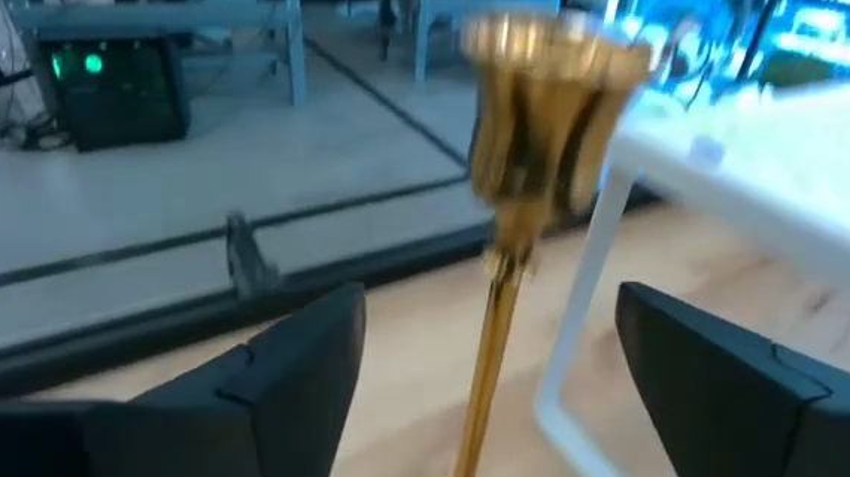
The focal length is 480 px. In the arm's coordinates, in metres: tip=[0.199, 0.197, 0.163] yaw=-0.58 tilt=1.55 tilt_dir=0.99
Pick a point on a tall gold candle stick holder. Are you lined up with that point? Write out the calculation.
Tall gold candle stick holder: at (525, 188)
Going straight down, the gripper lands at: (495, 309)
Offset right in the image ≈ -0.001 m
Offset up in the image ≈ -0.011 m (measured parallel to the ground, though from here the point appears above the landing spot)
Image right, in the arm's axes = (cos(yaw), sin(yaw)) = (cos(-0.58), sin(-0.58)) = (0.836, -0.548)
Image up, in the arm's axes = (-sin(yaw), cos(yaw)) = (0.548, 0.836)
Move = offset right × image right + offset up × image up = -0.001 × (0.836, -0.548) + (-0.011) × (0.548, 0.836) = (-0.007, -0.009) m
Goal = tip + move = (0.199, 0.197) + (-0.007, -0.009) = (0.192, 0.188) m
Length of the move = √((-0.007)² + (-0.009)²) = 0.011 m
Lined up (within 0.02 m)? 0.011 < 0.02, so yes
